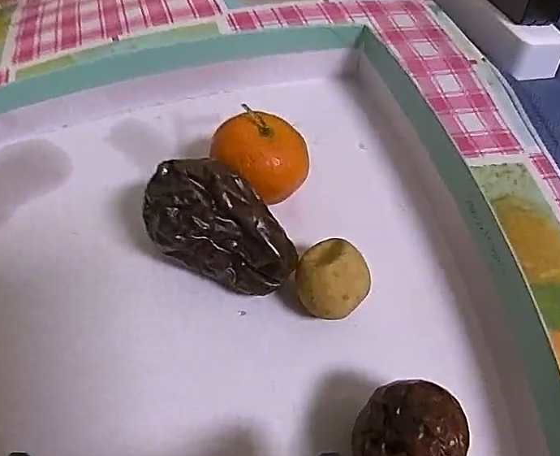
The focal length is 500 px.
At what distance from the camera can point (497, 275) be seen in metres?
0.15

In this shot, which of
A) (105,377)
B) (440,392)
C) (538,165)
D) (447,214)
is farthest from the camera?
(538,165)

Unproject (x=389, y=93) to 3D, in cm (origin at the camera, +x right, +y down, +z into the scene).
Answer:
(4.8, -5.8, 20.6)

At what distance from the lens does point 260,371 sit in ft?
0.48

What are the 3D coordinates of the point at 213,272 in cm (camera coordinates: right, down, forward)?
(-2.1, 1.4, 15.4)

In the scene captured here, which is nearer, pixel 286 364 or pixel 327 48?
pixel 286 364

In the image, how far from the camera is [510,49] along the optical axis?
25.1 centimetres

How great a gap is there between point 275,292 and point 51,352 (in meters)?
0.08

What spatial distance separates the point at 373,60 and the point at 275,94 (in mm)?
47

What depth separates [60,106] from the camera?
0.20 meters

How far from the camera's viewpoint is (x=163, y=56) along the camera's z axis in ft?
0.67

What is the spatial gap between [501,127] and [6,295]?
230 millimetres

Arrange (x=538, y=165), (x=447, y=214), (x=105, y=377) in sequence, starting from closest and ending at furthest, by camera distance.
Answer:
(x=105, y=377) < (x=447, y=214) < (x=538, y=165)

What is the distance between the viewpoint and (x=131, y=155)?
0.645ft

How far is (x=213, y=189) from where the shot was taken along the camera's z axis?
14.5cm

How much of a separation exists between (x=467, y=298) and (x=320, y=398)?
6.5 centimetres

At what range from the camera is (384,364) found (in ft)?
0.49

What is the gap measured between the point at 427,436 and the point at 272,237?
0.07m

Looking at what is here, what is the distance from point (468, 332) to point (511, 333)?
0.02 meters

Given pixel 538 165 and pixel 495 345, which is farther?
pixel 538 165

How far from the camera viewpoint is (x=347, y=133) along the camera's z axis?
0.21 meters

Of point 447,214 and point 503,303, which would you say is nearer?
point 503,303

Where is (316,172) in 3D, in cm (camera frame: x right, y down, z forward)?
(1.5, -2.2, 19.5)
